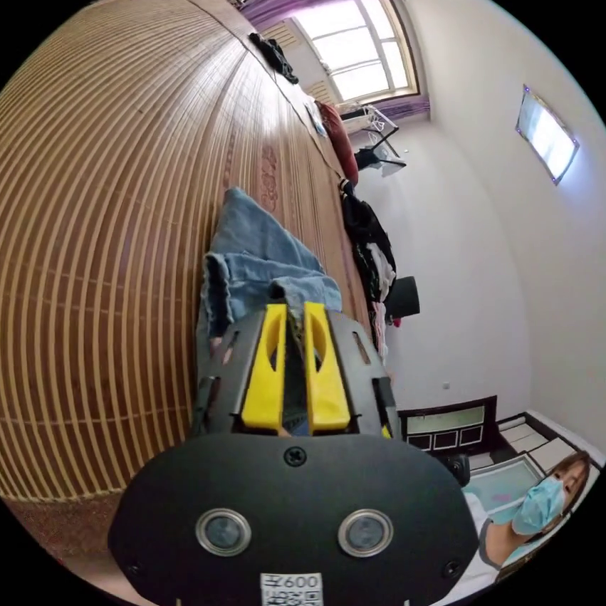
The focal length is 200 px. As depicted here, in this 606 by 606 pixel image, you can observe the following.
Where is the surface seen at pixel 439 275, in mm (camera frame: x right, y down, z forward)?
(2119, -431, 2696)

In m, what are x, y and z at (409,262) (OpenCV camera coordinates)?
(1.668, -0.637, 2.885)

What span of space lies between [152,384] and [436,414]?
12.593 ft

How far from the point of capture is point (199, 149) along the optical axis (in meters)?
0.21

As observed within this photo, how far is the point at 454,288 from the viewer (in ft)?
8.52

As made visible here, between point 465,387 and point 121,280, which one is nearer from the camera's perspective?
point 121,280

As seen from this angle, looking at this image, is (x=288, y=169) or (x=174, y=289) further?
(x=288, y=169)

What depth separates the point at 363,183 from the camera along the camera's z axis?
10.309ft

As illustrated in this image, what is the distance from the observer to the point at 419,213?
9.283 feet

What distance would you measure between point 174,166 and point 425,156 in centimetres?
436.4

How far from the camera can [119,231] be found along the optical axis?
0.399 feet

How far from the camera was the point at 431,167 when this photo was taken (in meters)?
2.71

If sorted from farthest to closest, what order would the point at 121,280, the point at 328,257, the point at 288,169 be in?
1. the point at 328,257
2. the point at 288,169
3. the point at 121,280

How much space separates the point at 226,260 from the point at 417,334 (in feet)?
10.56

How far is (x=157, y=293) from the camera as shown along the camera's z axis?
0.15 metres

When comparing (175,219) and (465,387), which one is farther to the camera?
(465,387)

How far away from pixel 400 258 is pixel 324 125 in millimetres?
2331

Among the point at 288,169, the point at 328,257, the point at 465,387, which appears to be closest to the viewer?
the point at 288,169

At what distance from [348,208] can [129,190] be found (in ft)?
3.33

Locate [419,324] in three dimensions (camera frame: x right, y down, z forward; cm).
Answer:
(178.2, 32.0, 279.1)

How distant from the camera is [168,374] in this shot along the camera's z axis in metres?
0.15

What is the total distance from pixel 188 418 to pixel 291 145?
745 mm

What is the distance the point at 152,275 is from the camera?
0.496 feet
